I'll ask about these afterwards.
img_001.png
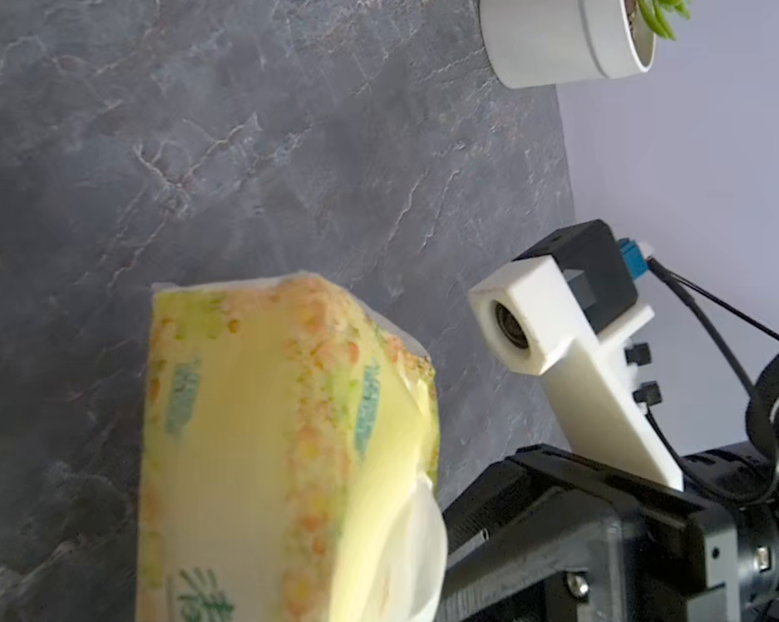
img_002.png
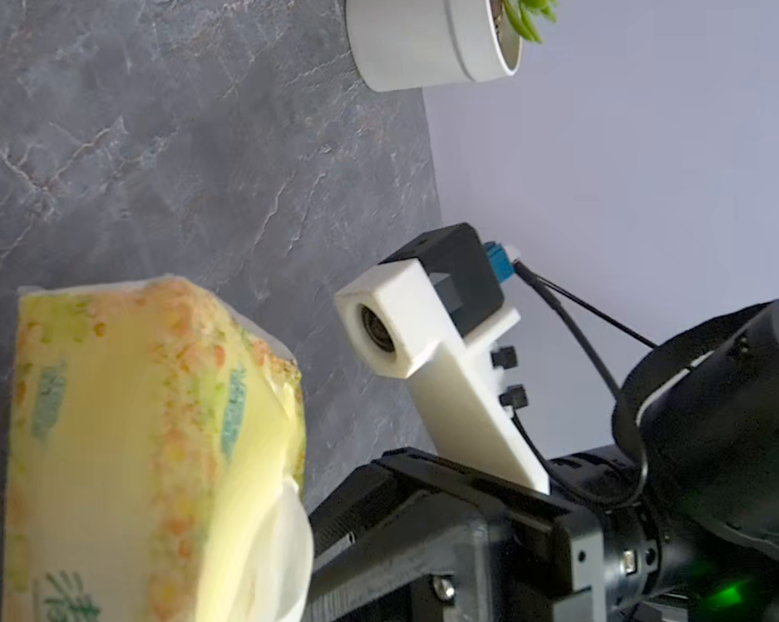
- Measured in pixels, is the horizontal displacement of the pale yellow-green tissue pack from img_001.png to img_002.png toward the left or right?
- left
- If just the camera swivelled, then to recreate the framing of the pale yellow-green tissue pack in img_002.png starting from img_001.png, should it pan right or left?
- right
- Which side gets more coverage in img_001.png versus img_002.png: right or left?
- left
